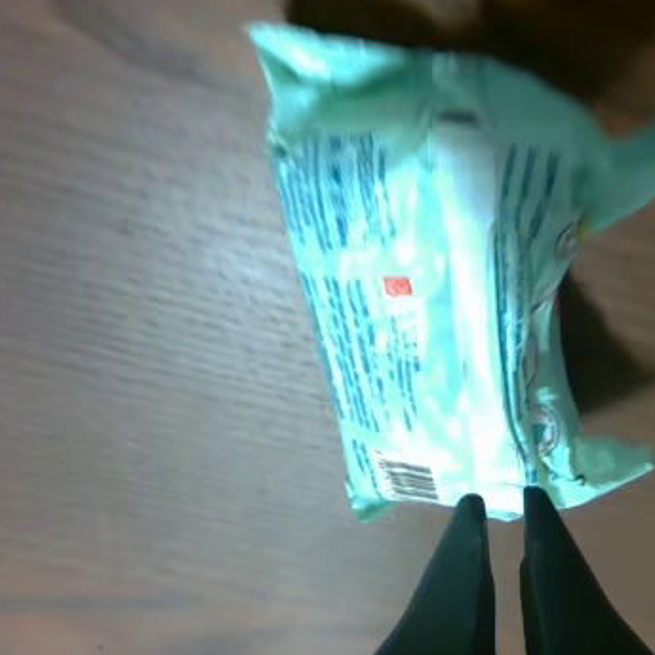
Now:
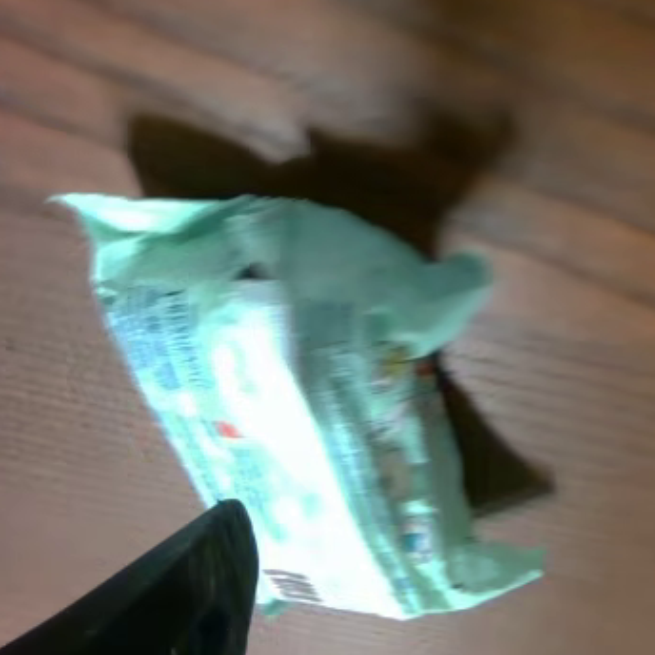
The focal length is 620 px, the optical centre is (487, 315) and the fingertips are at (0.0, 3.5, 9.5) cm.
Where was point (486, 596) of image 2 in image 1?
[602, 490]
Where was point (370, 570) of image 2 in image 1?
[506, 458]
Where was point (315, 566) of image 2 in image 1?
[440, 456]
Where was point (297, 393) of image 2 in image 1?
[485, 247]
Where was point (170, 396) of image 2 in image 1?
[329, 259]
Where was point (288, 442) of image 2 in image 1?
[459, 303]
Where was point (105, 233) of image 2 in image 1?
[280, 78]
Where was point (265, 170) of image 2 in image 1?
[435, 31]
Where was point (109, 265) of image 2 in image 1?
[284, 113]
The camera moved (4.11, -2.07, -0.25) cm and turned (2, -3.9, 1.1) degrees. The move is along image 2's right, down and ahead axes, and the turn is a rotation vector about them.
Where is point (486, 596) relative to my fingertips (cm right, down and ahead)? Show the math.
Match in image 1: (602, 490)
Lens distortion: small
With the camera's turn undone = (602, 490) rotated by (-2, 3.9, -1.1) degrees = (651, 514)
Disparity in x = 651 − 486 = 165 px
Pixels from centre = 651 − 487 = 164 px
Depth = (focal length × move right − pixels from centre × move ahead) ÷ disparity = (620 × 4.11 − 164 × (-0.25)) ÷ 165 = (2548.2 − (-41)) ÷ 165 = 2589.2 ÷ 165 = 15.7 cm
Right of the camera = (x − centre x) × depth ÷ focal length = (486 − 487) × 15.7 ÷ 620 = 0.0 cm
Down from the camera = (y − centre y) × depth ÷ focal length = (596 − 315) × 15.7 ÷ 620 = 7.1 cm
Offset = (right, down, depth) − fingertips = (0.0, 7.1, 15.7) − (0.0, 3.5, 9.5) = (0.0, 3.6, 6.2) cm
Would the fingertips close on that exact spot? no
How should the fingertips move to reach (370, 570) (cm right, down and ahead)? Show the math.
Match in image 1: (506, 458)
Lens distortion: small
With the camera's turn undone = (506, 458) rotated by (-2, 3.9, -1.1) degrees = (552, 481)
Disparity in x = 552 − 370 = 182 px
Pixels from centre = 552 − 487 = 65 px
Depth = (focal length × move right − pixels from centre × move ahead) ÷ disparity = (620 × 4.11 − 65 × (-0.25)) ÷ 182 = (2548.2 − (-16.25)) ÷ 182 = 2564.45 ÷ 182 = 14.1 cm
Right of the camera = (x − centre x) × depth ÷ focal length = (370 − 487) × 14.1 ÷ 620 = -2.7 cm
Down from the camera = (y − centre y) × depth ÷ focal length = (570 − 315) × 14.1 ÷ 620 = 5.8 cm
Offset = (right, down, depth) − fingertips = (-2.7, 5.8, 14.1) − (0.0, 3.5, 9.5) = (-2.7, 2.3, 4.6) cm
Would the fingertips close on that exact spot? no
